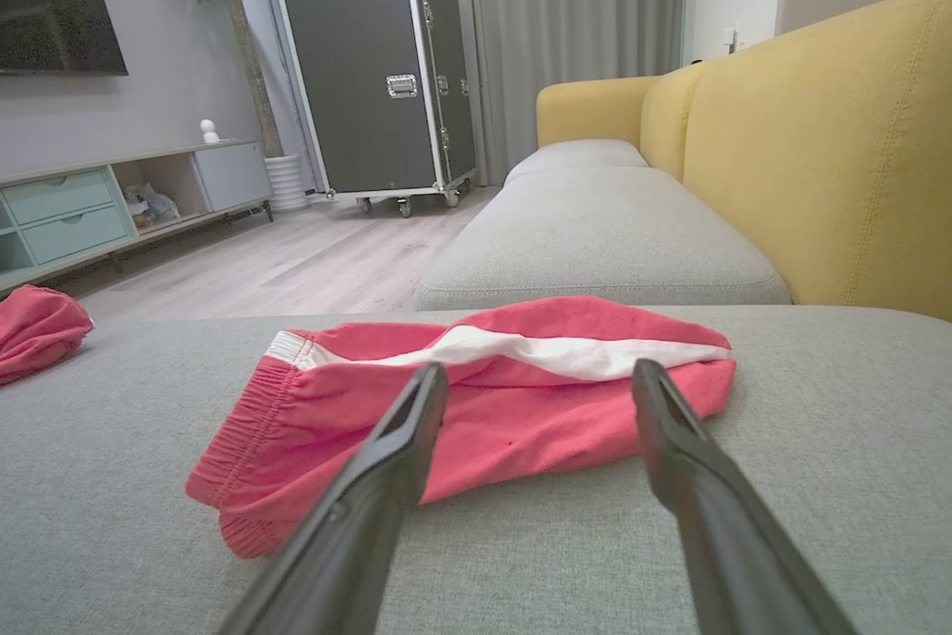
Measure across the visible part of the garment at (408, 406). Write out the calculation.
Real span: about 29.2 cm
Edges: (199, 463), (703, 327)
Apparent span = sqrt((703 - 199)^2 + (463 - 327)^2) = 522 px
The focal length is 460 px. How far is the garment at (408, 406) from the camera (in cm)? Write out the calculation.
Depth = focal length * real span / apparent span = 460 * 29.2 / 522 = 25.7 cm
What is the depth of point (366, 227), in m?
2.586
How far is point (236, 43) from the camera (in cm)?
299.3
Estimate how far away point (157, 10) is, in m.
2.397
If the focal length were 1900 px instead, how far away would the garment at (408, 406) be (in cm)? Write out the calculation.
Depth = focal length * real span / apparent span = 1900 * 29.2 / 522 = 106.3 cm
